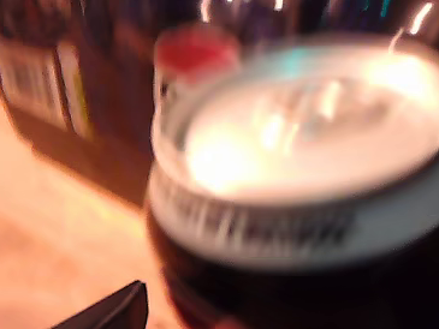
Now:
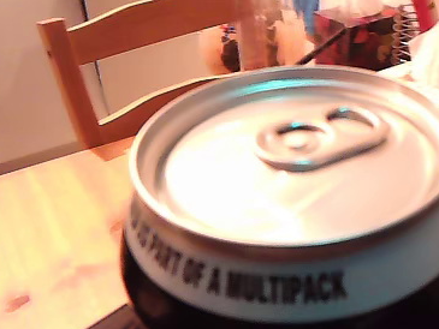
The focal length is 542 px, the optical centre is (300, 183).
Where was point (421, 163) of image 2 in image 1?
moved
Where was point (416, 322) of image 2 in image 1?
on the gripper
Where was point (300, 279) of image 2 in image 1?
moved
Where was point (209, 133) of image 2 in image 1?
moved
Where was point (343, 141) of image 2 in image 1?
moved
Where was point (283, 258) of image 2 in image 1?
moved
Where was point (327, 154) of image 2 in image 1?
moved
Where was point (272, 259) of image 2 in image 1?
moved
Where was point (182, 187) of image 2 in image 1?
moved
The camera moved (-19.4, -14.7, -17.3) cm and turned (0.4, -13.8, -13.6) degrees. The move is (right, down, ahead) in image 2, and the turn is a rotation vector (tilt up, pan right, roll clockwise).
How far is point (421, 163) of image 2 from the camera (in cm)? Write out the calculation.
In image 1: it moved, so can't triangulate
Estimated depth ≈ 8.3 cm
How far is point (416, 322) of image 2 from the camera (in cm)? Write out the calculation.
In image 1: it moves with the camera, so can't triangulate
Estimated depth ≈ 7.5 cm
